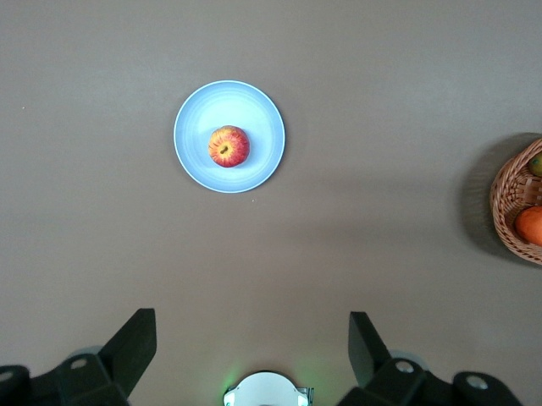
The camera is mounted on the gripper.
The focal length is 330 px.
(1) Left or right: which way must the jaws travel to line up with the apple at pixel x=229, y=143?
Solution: Left for the apple at pixel x=229, y=143.
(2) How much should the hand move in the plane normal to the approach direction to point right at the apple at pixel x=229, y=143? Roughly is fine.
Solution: Move the gripper 7 centimeters to the left and 13 centimeters up.
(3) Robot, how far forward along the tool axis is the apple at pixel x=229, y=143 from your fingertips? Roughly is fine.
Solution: 40 centimeters.
